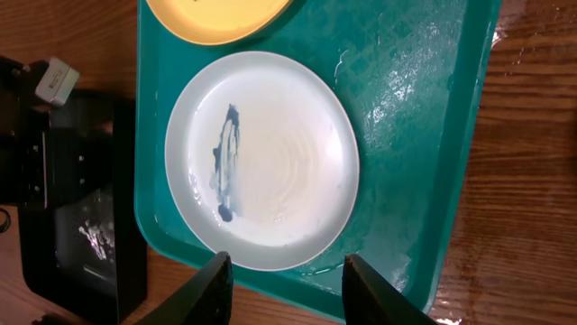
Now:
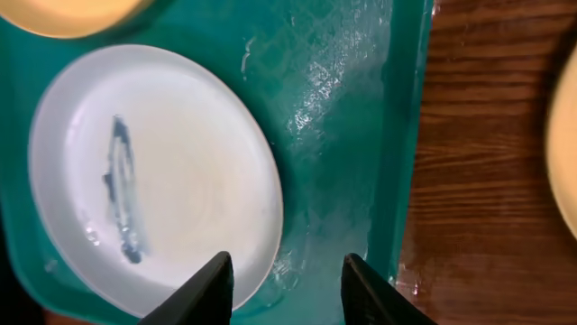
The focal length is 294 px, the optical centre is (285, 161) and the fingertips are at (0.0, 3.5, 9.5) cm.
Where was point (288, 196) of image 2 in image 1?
[363, 175]
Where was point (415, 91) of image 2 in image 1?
[474, 98]
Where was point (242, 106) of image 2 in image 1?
[335, 101]
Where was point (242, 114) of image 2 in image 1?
[334, 107]
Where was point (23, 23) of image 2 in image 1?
[177, 32]
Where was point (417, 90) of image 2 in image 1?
[476, 97]
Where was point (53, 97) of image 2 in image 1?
[190, 87]
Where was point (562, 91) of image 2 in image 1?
out of view
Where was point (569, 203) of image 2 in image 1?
out of view
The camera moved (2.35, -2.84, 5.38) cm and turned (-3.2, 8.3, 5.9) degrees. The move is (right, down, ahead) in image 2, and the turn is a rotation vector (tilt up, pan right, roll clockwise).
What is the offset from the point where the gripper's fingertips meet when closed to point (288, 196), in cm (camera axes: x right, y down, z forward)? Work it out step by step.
Match in image 1: (363, 175)
Lens distortion: small
With the camera's turn undone = (363, 175) rotated by (3.2, -8.3, -5.9) degrees = (319, 153)
Disparity in y = 153 - 196 = -43 px
Pixels from centre = 153 - 161 = -8 px
Depth = (focal length × move down - pixels from centre × move ahead) / disparity = (294 × (-2.84) - (-8) × 5.38) / (-43) = (-834.96 - (-43.04)) / (-43) = -791.92 / (-43) = 18.4 cm
Right of the camera = (x - centre x) × depth / focal length = (288 - 285) × 18.4 / 294 = 0.2 cm
Down from the camera = (y - centre y) × depth / focal length = (196 - 161) × 18.4 / 294 = 2.2 cm
From the fingertips = (right, down, depth) - fingertips = (0.2, 2.2, 18.4) - (0.0, 3.5, 9.5) = (0.2, -1.3, 8.9) cm
Would the fingertips close on that exact spot? no
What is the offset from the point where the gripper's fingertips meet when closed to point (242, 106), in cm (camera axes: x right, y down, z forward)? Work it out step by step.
Match in image 1: (335, 101)
Lens distortion: small
With the camera's turn undone = (335, 101) rotated by (3.2, -8.3, -5.9) degrees = (285, 82)
Disparity in x = 285 - 242 = 43 px
Pixels from centre = 285 - 285 = 0 px
Depth = (focal length × move right - pixels from centre × move ahead) / disparity = (294 × 2.35 - 0 × 5.38) / 43 = (690.9 - 0) / 43 = 690.9 / 43 = 16.1 cm
Right of the camera = (x - centre x) × depth / focal length = (242 - 285) × 16.1 / 294 = -2.4 cm
Down from the camera = (y - centre y) × depth / focal length = (106 - 161) × 16.1 / 294 = -3.0 cm
From the fingertips = (right, down, depth) - fingertips = (-2.4, -3.0, 16.1) - (0.0, 3.5, 9.5) = (-2.4, -6.5, 6.6) cm
Would the fingertips close on that exact spot? no
